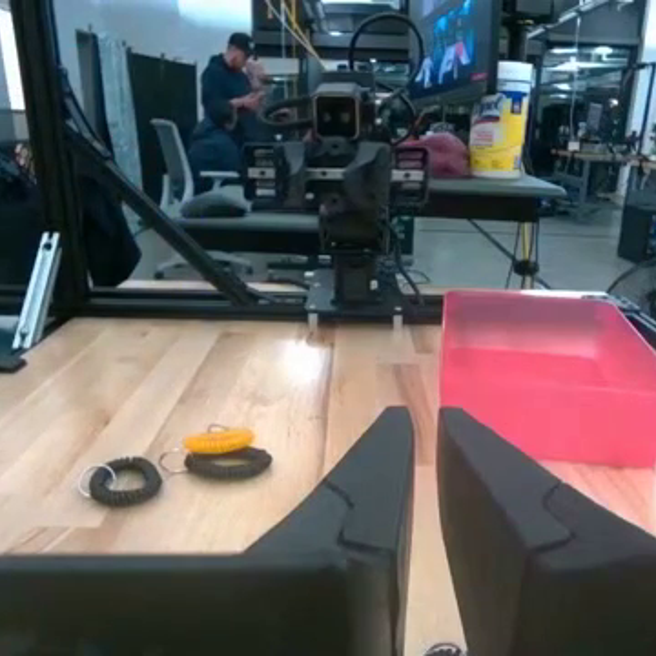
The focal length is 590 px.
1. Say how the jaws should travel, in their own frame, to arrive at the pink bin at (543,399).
Move the gripper 4.7 in right, 5.8 in down and 11.8 in forward.
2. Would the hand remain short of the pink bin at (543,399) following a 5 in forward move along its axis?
yes
